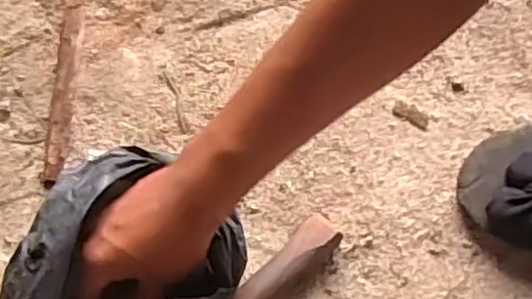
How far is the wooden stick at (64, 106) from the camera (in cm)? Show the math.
Endpoints: (73, 3), (53, 183)
Physical span ≈ 16.0 cm
Apparent span = √((73 - 53)² + (183 - 3)²) = 181 px
Focal length ≈ 660 px
Depth = focal length · physical span / apparent span = 660 · 16.0 / 181 = 58.3 cm
